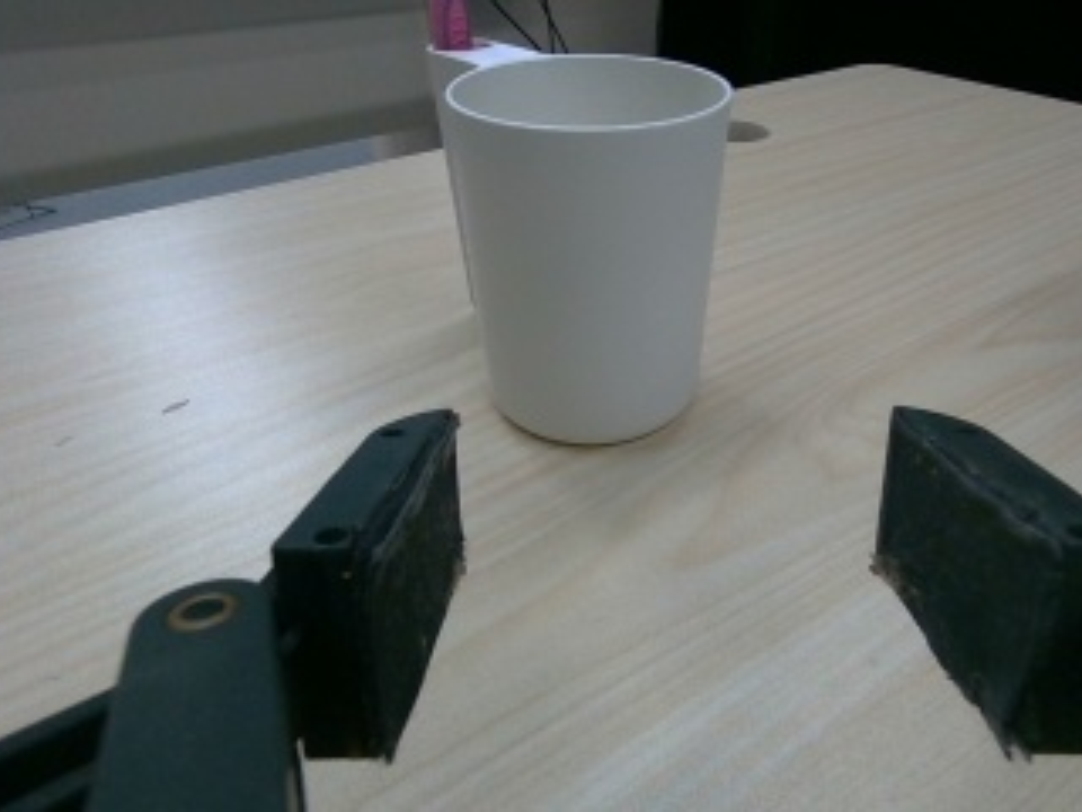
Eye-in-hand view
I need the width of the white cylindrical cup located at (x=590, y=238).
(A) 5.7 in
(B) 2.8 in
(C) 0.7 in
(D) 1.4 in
(B)
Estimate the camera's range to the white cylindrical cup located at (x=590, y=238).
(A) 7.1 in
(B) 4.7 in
(A)
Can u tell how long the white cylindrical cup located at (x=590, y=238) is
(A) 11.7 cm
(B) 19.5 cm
(A)
